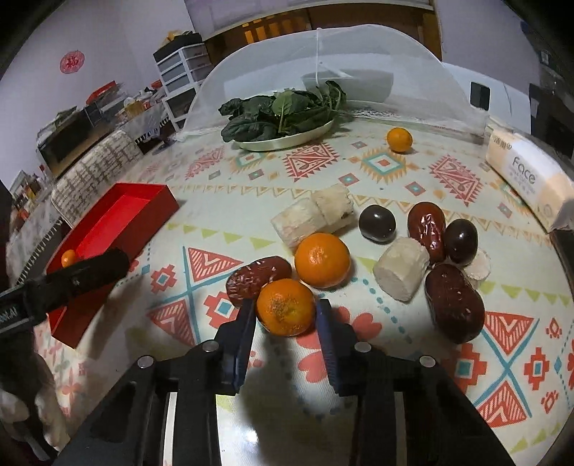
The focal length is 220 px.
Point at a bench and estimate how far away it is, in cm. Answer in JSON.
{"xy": [359, 172], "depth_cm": 21.9}
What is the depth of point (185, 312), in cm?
15.6
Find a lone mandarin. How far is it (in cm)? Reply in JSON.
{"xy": [399, 139], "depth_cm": 21.4}
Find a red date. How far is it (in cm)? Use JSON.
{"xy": [256, 280], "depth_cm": 13.0}
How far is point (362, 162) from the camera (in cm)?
23.1
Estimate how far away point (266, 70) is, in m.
0.403
